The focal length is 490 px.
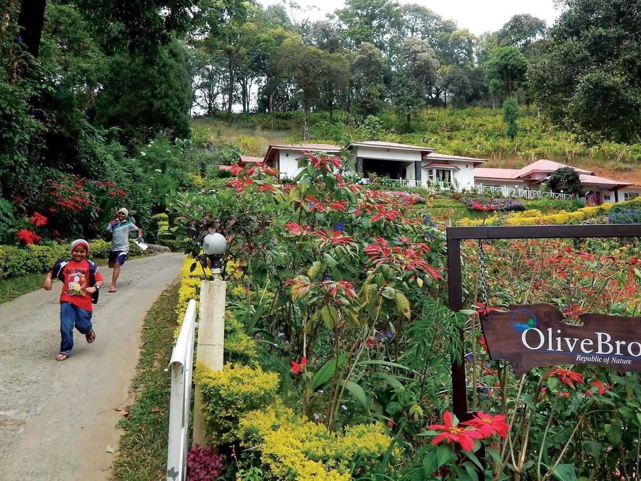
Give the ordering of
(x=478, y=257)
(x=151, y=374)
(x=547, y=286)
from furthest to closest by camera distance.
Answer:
(x=547, y=286)
(x=151, y=374)
(x=478, y=257)

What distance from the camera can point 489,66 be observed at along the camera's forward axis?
50.9m

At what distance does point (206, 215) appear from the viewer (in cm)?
341

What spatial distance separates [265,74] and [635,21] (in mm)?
38832

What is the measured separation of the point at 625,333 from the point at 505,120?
47.8 meters

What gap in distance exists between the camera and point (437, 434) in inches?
72.1

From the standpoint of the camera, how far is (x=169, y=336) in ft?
17.9

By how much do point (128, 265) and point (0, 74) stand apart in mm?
4858

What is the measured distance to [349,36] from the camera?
194 ft

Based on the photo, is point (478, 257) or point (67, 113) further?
point (67, 113)

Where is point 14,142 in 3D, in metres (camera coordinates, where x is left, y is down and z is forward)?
(4.95, -1.59, 8.30)

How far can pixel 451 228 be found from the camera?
7.14 feet

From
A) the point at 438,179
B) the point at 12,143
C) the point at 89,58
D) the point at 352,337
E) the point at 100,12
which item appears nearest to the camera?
the point at 352,337

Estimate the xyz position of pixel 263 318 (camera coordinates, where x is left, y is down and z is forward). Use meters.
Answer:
(0.43, 0.60, 3.77)

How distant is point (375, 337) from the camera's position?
326cm

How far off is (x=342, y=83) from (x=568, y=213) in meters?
29.7

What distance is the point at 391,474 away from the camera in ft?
7.55

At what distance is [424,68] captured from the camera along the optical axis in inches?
2001

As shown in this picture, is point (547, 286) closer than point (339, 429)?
No

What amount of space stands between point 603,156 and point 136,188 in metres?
38.7

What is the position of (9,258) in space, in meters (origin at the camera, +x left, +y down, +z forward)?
(5.23, 0.31, 8.59)

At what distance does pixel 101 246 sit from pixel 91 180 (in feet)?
6.02

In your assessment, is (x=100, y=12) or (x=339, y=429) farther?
(x=100, y=12)
